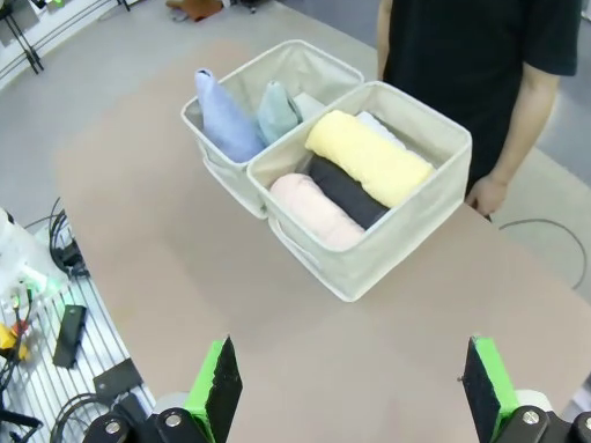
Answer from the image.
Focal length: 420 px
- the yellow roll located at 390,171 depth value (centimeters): 57.7
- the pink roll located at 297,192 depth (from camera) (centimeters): 64.5
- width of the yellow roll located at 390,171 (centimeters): 7.3
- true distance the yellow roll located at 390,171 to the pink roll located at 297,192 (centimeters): 15.3
